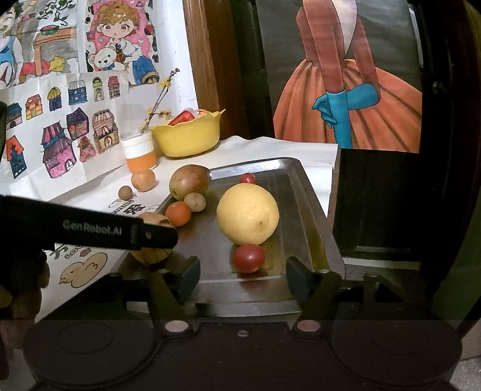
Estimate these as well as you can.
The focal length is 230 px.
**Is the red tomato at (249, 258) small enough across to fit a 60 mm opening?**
yep

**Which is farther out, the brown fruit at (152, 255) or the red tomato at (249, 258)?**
brown fruit

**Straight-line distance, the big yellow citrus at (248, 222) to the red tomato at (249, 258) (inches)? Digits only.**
1.2

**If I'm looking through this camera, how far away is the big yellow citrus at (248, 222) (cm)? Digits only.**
18.1

